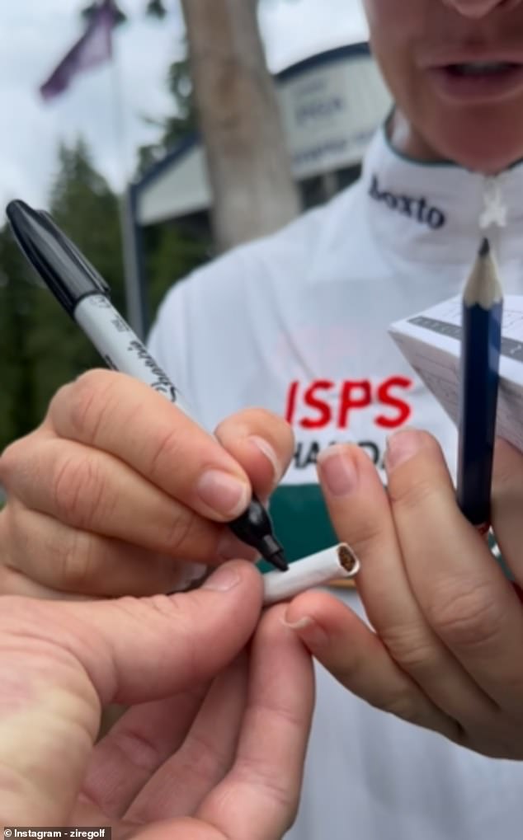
<question>What is the range offset of the point at (506, 231) behind the point at (506, 464)?
A) 13.7 cm
B) 29.7 cm
C) 6.3 cm</question>
<answer>A)</answer>
<question>is the blue pencil closer than 15 cm to the camera
A) Yes
B) No</question>
<answer>B)</answer>
<question>If I'm looking through this camera, how far away is the black sharpie marker at (115, 337)?
A) 79.8 cm
B) 153.2 cm
C) 21.6 cm
D) 41.5 cm</question>
<answer>D)</answer>
<question>Depth of the point at (200, 542) from the viewer?
A) 8.5 cm
B) 18.3 cm
C) 4.0 cm
D) 39.4 cm</question>
<answer>D)</answer>
<question>What distance is the point at (490, 367) from the camera at?
A) 56.6 cm
B) 18.3 cm
C) 32.1 cm</question>
<answer>C)</answer>
<question>How far does the black sharpie marker at (115, 337) sit from the blue pencil at (478, 388)?
A) 13.9 cm
B) 6.6 cm</question>
<answer>A)</answer>
